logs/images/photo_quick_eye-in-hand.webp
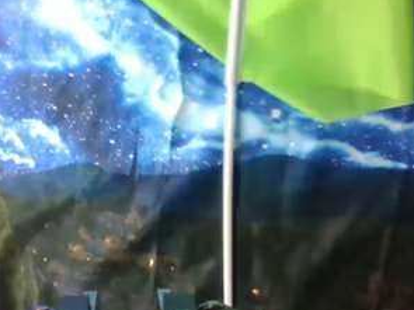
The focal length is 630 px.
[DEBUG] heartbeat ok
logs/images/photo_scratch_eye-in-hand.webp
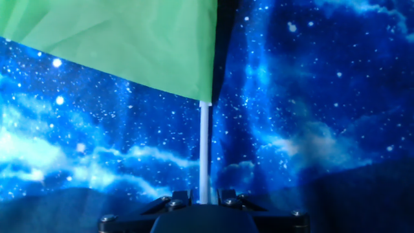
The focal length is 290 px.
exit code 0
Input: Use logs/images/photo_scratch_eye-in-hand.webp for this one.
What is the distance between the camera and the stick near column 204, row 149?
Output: Around 278 mm
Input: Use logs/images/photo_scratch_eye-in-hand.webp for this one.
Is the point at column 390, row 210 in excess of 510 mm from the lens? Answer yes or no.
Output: No
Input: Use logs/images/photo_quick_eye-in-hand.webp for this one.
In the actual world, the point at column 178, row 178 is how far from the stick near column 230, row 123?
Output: Around 75 mm
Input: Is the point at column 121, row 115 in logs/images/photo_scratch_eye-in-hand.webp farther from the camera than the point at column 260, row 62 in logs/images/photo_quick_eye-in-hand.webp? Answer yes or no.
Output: No
